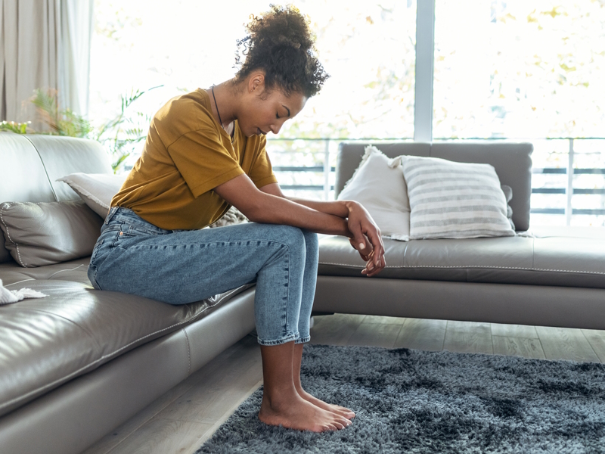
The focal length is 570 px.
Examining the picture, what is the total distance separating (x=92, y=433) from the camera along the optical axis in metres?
1.20

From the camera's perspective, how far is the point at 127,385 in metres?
1.32

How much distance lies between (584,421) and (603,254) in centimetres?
79

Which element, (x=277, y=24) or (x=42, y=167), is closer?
(x=277, y=24)

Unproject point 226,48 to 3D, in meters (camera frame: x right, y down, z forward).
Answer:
(-0.63, -1.47, 4.70)

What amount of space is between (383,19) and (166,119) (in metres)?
3.45

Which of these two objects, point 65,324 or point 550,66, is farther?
point 550,66

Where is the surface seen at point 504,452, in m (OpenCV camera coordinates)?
(0.47, 0.52, 1.32)

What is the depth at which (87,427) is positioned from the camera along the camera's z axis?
1186 mm

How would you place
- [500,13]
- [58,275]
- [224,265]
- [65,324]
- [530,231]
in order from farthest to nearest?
[500,13]
[530,231]
[58,275]
[224,265]
[65,324]

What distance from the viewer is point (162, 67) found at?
4923 mm

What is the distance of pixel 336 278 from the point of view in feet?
7.56

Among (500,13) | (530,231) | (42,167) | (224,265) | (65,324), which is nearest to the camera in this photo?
(65,324)

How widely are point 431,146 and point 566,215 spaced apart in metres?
1.59

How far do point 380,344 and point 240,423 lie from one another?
3.09 feet

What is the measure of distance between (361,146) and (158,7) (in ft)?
9.17

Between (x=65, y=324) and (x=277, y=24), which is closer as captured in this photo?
(x=65, y=324)

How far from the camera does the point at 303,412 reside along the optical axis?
1448mm

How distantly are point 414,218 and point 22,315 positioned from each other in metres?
1.69

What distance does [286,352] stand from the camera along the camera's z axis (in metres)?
1.40

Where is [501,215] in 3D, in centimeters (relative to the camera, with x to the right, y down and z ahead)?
(85, -5, 246)

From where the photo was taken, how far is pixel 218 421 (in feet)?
5.11

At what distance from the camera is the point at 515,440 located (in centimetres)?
138
